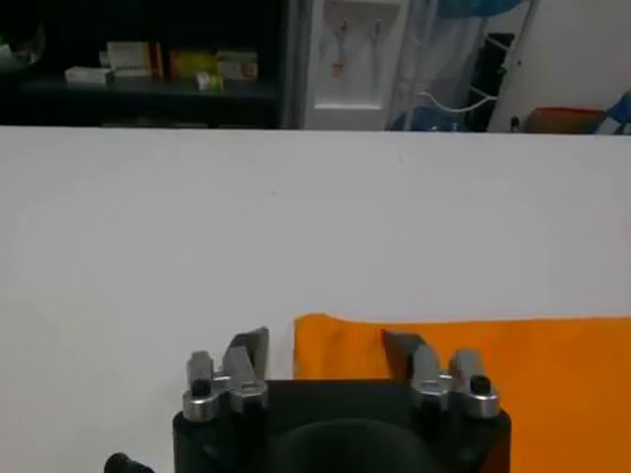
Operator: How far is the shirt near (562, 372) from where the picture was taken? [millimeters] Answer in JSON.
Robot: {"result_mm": 226}
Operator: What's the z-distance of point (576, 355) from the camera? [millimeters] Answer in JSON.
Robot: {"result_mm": 236}
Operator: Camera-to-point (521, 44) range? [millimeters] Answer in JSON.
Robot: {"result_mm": 1450}
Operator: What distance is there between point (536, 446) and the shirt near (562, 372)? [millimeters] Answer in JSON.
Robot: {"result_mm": 53}
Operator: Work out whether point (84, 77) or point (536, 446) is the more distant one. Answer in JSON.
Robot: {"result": "point (84, 77)"}
